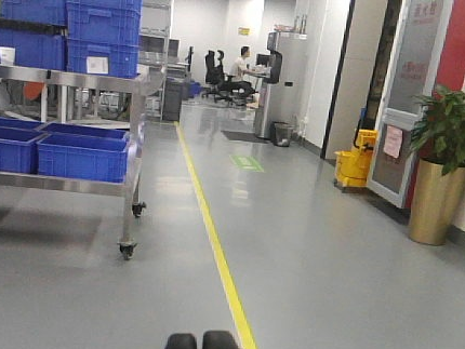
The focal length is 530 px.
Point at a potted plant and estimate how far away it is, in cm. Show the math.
Pixel: (448, 134)
Opposite edges: (447, 227), (459, 91)
Span in the image = √((459 - 447)² + (227 - 91)²) = 137 px
Real span ≈ 85.2 cm
Distance from the camera = focal length × real span / span in the image = 530 × 85.2 / 137 = 329.6 cm
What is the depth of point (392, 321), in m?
2.401
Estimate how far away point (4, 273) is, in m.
2.354
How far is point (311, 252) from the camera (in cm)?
314.6
